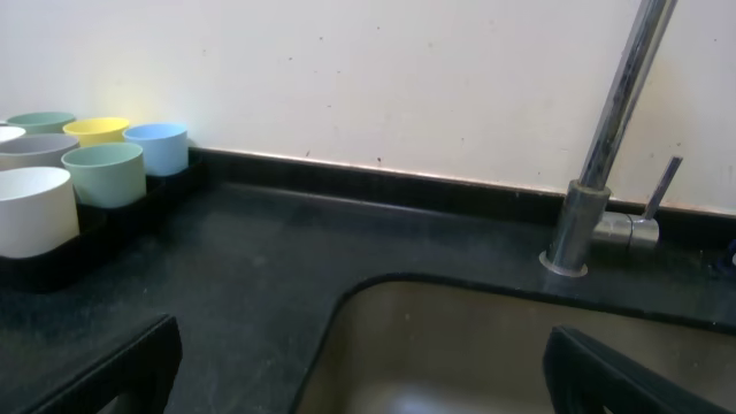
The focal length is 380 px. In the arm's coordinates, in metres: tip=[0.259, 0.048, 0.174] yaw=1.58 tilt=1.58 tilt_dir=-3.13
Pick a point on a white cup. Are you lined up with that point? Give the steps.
White cup: at (39, 224)
Spot straight below the gripper: below the picture
Gap right in the picture ≈ -0.285 m
Gap up in the picture ≈ 0.204 m
Picture right, in the arm's axes = (cos(yaw), sin(yaw)) = (cos(1.58), sin(1.58)) = (-0.009, 1.000)
Picture up, in the arm's axes = (-sin(yaw), cos(yaw)) = (-1.000, -0.009)
Move = gap right × picture right + gap up × picture up = -0.285 × (-0.009, 1.000) + 0.204 × (-1.000, -0.009) = (-0.201, -0.287) m
New position = tip + move = (0.259, 0.048) + (-0.201, -0.287) = (0.058, -0.239) m
Distance to move = √((-0.201)² + (-0.287)²) = 0.350 m
Lined up (within 0.02 m)? 0.350 ≥ 0.02, so no
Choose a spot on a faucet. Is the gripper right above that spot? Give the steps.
Faucet: at (587, 223)
Spot straight below the gripper: below the picture
Gap right in the picture ≈ 0.207 m
Gap up in the picture ≈ 0.238 m
Picture right, in the arm's axes = (cos(yaw), sin(yaw)) = (cos(1.58), sin(1.58)) = (-0.009, 1.000)
Picture up, in the arm's axes = (-sin(yaw), cos(yaw)) = (-1.000, -0.009)
Move = gap right × picture right + gap up × picture up = 0.207 × (-0.009, 1.000) + 0.238 × (-1.000, -0.009) = (-0.240, 0.205) m
New position = tip + move = (0.259, 0.048) + (-0.240, 0.205) = (0.019, 0.253) m
Distance to move = √((-0.240)² + 0.205²) = 0.316 m
Lined up (within 0.02 m)? 0.316 ≥ 0.02, so no
